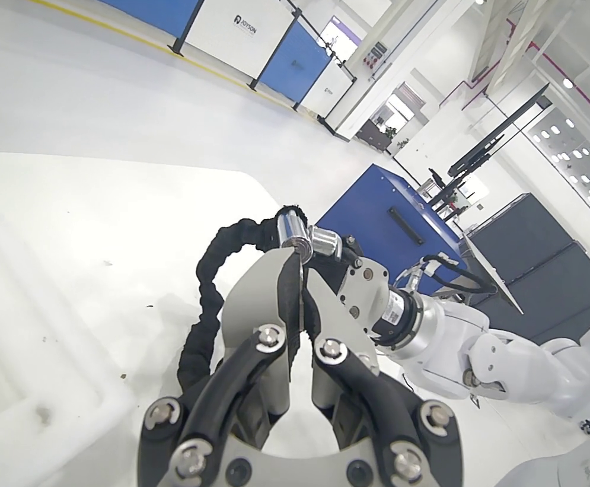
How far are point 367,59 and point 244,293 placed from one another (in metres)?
6.208

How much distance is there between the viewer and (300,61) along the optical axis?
4.508 m

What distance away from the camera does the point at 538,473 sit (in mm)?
318

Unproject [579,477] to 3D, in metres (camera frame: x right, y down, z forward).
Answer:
(0.331, 0.268, 0.262)

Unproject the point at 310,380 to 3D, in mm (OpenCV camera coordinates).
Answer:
(22, 199, 394)

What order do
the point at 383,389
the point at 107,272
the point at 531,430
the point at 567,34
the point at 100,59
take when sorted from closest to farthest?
1. the point at 383,389
2. the point at 107,272
3. the point at 100,59
4. the point at 531,430
5. the point at 567,34

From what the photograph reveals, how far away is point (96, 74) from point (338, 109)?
183.13 inches

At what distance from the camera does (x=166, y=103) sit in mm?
2246

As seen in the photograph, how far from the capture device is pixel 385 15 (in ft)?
15.632

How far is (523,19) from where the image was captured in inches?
187.37

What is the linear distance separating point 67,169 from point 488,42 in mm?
8114

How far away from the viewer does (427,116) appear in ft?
21.928

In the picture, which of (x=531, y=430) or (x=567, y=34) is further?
(x=567, y=34)

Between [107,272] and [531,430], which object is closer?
[107,272]

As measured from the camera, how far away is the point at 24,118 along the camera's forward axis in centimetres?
123.5

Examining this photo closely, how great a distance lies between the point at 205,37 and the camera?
10.918 ft

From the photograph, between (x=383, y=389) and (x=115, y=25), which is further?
(x=115, y=25)

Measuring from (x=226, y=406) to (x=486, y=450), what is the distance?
2.977 m

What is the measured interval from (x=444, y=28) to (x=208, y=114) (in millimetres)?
4415

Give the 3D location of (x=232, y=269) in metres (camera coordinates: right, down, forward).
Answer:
(-0.100, 0.041, 0.457)

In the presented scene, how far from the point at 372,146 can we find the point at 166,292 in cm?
732.4

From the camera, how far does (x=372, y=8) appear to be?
5419 millimetres

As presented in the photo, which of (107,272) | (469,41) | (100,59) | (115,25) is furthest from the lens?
(469,41)
